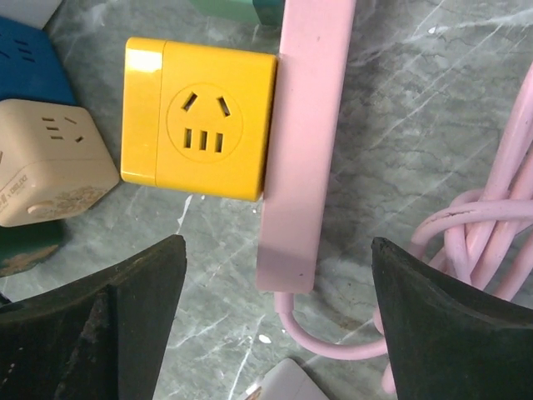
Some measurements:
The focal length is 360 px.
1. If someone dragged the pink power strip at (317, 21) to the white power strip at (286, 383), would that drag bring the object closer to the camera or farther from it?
Farther.
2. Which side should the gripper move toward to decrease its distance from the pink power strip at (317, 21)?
Right.
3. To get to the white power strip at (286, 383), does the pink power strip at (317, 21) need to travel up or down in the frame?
Down.
